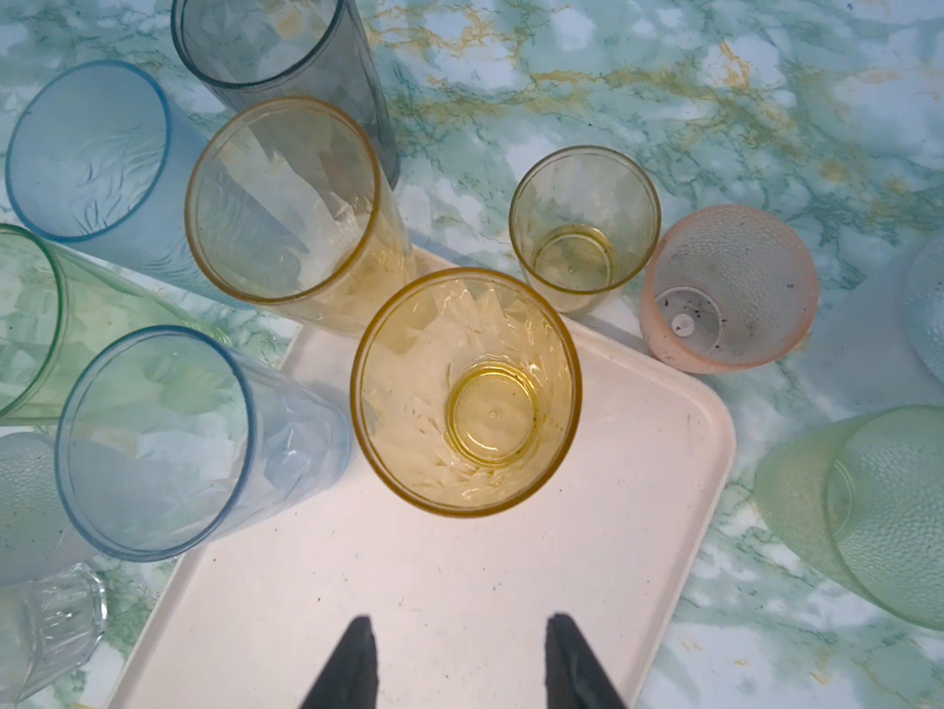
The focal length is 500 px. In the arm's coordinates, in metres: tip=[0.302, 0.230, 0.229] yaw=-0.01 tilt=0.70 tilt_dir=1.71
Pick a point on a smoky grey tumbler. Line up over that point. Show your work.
Smoky grey tumbler: at (260, 8)
Going straight down, the gripper lands at: (498, 526)
Offset right in the picture ≈ -0.112 m
Offset up in the picture ≈ 0.249 m
Picture right, in the arm's axes = (cos(yaw), sin(yaw)) = (cos(-0.01), sin(-0.01)) = (1.000, -0.010)
Picture up, in the arm's axes = (-sin(yaw), cos(yaw)) = (0.010, 1.000)
Move = offset right × picture right + offset up × picture up = -0.112 × (1.000, -0.010) + 0.249 × (0.010, 1.000) = (-0.110, 0.250) m
Goal = tip + move = (0.302, 0.230) + (-0.110, 0.250) = (0.192, 0.480) m
Length of the move = √((-0.110)² + 0.250²) = 0.273 m
Lined up to begin with (within 0.02 m)? 0.273 ≥ 0.02, so no
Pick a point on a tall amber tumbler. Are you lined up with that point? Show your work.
Tall amber tumbler: at (467, 392)
Going straight down, the gripper lands at: (498, 526)
Offset right in the picture ≈ -0.017 m
Offset up in the picture ≈ 0.076 m
Picture right, in the arm's axes = (cos(yaw), sin(yaw)) = (cos(-0.01), sin(-0.01)) = (1.000, -0.010)
Picture up, in the arm's axes = (-sin(yaw), cos(yaw)) = (0.010, 1.000)
Move = offset right × picture right + offset up × picture up = -0.017 × (1.000, -0.010) + 0.076 × (0.010, 1.000) = (-0.016, 0.076) m
Goal = tip + move = (0.302, 0.230) + (-0.016, 0.076) = (0.286, 0.306) m
Length of the move = √((-0.016)² + 0.076²) = 0.078 m
Lined up (within 0.02 m)? 0.078 ≥ 0.02, so no
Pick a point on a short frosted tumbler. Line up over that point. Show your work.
Short frosted tumbler: at (8, 500)
Going straight down, the gripper lands at: (498, 526)
Offset right in the picture ≈ -0.259 m
Offset up in the picture ≈ 0.017 m
Picture right, in the arm's axes = (cos(yaw), sin(yaw)) = (cos(-0.01), sin(-0.01)) = (1.000, -0.010)
Picture up, in the arm's axes = (-sin(yaw), cos(yaw)) = (0.010, 1.000)
Move = offset right × picture right + offset up × picture up = -0.259 × (1.000, -0.010) + 0.017 × (0.010, 1.000) = (-0.259, 0.020) m
Goal = tip + move = (0.302, 0.230) + (-0.259, 0.020) = (0.043, 0.250) m
Length of the move = √((-0.259)² + 0.020²) = 0.260 m
Lined up to begin with (within 0.02 m)? 0.260 ≥ 0.02, so no
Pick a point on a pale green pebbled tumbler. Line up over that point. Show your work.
Pale green pebbled tumbler: at (939, 517)
Going straight down, the gripper lands at: (498, 526)
Offset right in the picture ≈ 0.169 m
Offset up in the picture ≈ 0.013 m
Picture right, in the arm's axes = (cos(yaw), sin(yaw)) = (cos(-0.01), sin(-0.01)) = (1.000, -0.010)
Picture up, in the arm's axes = (-sin(yaw), cos(yaw)) = (0.010, 1.000)
Move = offset right × picture right + offset up × picture up = 0.169 × (1.000, -0.010) + 0.013 × (0.010, 1.000) = (0.169, 0.011) m
Goal = tip + move = (0.302, 0.230) + (0.169, 0.011) = (0.471, 0.241) m
Length of the move = √(0.169² + 0.011²) = 0.169 m
Lined up to begin with (within 0.02 m)? 0.169 ≥ 0.02, so no
